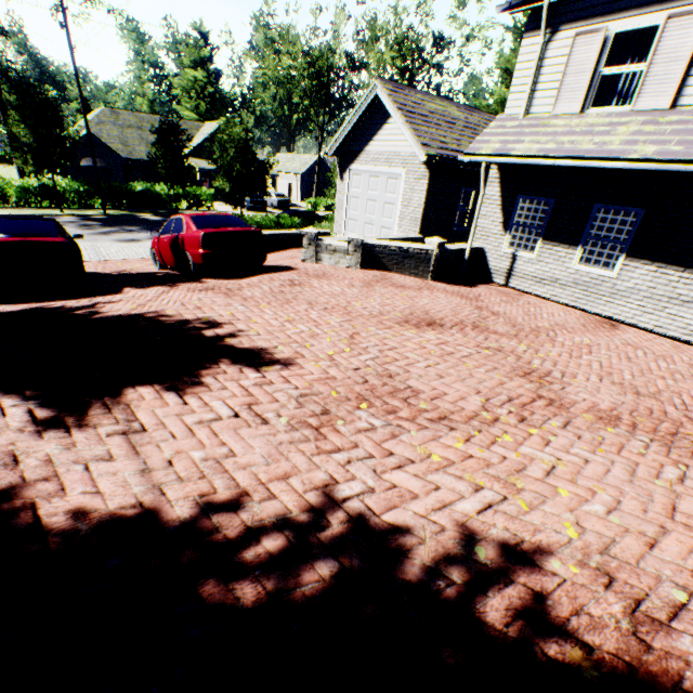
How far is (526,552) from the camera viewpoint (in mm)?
2713

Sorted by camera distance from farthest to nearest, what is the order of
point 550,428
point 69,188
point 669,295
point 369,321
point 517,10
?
point 69,188
point 517,10
point 669,295
point 369,321
point 550,428

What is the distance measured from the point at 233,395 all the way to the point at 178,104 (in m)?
100.0

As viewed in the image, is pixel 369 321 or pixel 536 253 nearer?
pixel 369 321

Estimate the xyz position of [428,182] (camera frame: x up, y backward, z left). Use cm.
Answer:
(578, -1220, -288)

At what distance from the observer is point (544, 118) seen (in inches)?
351

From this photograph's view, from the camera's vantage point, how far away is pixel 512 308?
880cm

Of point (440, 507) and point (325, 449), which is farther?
point (325, 449)

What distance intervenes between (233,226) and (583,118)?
29.2 feet

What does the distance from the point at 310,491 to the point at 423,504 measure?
38.9 inches

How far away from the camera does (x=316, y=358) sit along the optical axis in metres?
5.08

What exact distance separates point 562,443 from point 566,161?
6.75 m

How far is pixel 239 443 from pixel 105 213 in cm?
2782

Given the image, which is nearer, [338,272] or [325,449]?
[325,449]

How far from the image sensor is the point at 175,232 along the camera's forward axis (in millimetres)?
9266

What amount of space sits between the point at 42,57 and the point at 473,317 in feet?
350

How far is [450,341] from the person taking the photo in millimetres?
6195

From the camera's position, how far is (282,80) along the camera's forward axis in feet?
106

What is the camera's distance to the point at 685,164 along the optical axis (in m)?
6.41

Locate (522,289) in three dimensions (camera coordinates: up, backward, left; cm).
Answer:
(171, -1040, -528)

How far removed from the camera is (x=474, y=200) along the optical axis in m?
14.3

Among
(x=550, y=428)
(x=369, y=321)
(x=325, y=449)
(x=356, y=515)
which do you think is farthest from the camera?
(x=369, y=321)

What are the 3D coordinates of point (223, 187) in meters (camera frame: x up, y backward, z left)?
(8.67, -18.94, 6.72)
